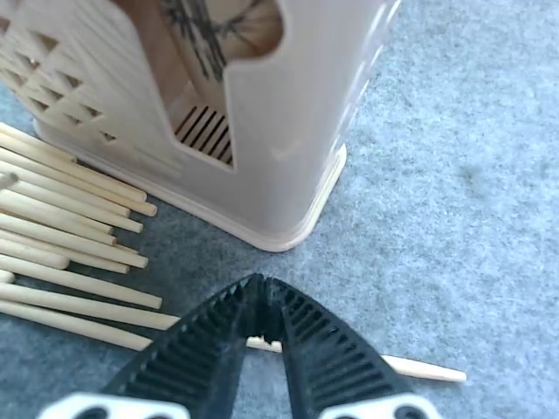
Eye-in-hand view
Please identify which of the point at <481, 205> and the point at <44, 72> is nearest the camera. point at <44, 72>
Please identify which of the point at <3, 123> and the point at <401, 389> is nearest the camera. point at <401, 389>
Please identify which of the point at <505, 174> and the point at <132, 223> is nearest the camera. point at <132, 223>
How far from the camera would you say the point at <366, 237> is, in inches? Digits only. 7.0
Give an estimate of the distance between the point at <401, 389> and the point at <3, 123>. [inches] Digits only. 8.1
